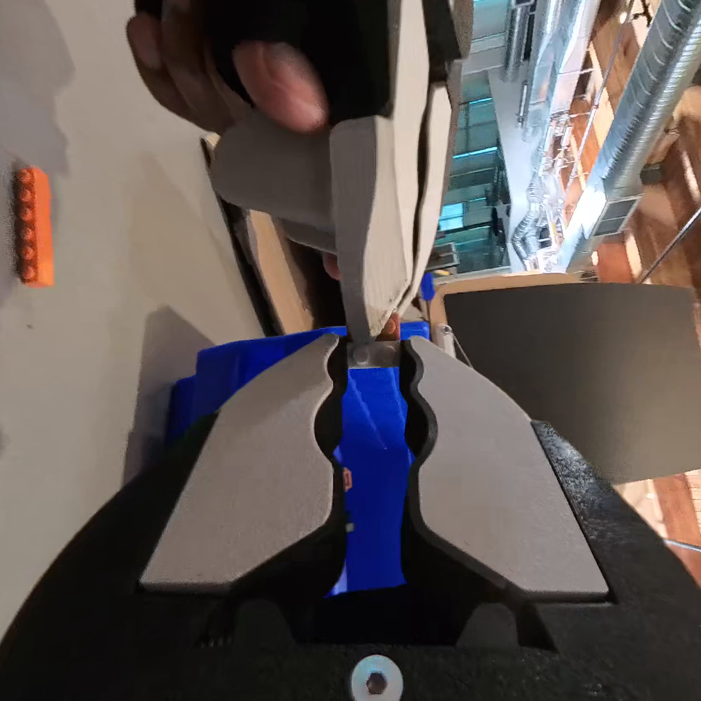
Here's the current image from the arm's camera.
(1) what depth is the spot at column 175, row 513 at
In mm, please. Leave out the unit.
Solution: 74
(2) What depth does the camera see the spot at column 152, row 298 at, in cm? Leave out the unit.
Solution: 26.6
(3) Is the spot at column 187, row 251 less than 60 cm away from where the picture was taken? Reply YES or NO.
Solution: YES
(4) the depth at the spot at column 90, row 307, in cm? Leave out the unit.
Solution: 22.1
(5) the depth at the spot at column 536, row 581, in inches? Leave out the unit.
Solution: 2.4
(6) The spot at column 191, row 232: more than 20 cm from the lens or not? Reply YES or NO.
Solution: YES
